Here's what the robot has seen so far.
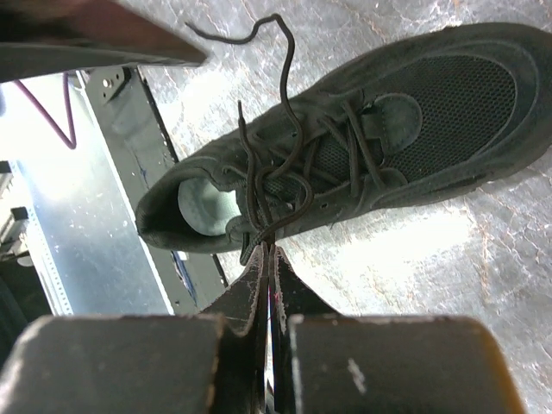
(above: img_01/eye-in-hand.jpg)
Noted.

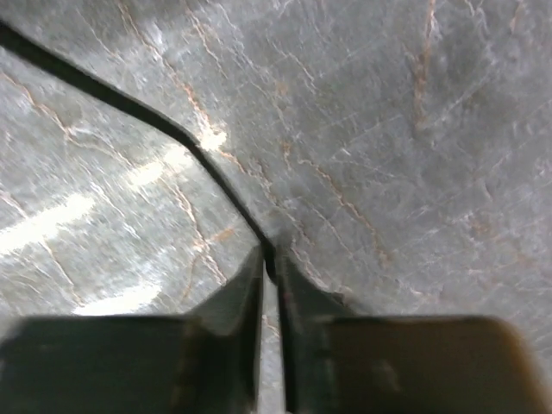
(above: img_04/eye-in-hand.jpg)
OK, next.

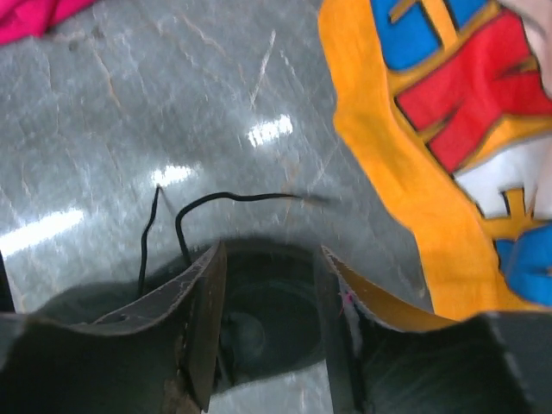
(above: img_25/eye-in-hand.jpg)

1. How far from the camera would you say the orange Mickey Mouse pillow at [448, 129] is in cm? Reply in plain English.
Along the camera's viewing axis, the orange Mickey Mouse pillow at [448, 129] is 17.9 cm out.
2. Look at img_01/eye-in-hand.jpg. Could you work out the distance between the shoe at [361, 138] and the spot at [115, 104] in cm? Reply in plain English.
The distance from the shoe at [361, 138] to the spot at [115, 104] is 37.7 cm.
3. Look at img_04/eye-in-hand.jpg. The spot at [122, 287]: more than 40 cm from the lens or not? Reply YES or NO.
NO
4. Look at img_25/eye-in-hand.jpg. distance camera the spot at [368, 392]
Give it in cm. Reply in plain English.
Looking through the camera, the spot at [368, 392] is about 7.0 cm away.
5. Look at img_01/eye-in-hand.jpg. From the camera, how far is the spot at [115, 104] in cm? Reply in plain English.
Looking through the camera, the spot at [115, 104] is about 43.3 cm away.
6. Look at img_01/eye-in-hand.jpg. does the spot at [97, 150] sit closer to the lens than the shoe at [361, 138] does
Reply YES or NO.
NO
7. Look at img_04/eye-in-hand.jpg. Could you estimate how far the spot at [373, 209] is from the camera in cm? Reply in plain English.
The range from the camera to the spot at [373, 209] is 14.2 cm.
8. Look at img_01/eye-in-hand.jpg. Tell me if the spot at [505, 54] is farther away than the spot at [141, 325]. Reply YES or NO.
YES
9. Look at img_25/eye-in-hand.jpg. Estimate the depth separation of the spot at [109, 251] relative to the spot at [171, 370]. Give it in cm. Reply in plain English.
How much farther the spot at [109, 251] is than the spot at [171, 370] from the camera: 23.4 cm.
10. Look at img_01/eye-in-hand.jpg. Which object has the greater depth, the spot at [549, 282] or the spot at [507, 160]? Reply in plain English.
Comparing how far the spot at [549, 282] and the spot at [507, 160] are from the camera, the farther is the spot at [549, 282].
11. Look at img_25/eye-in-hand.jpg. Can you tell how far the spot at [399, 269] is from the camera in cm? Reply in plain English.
The spot at [399, 269] appears at a camera distance of 26.4 cm.
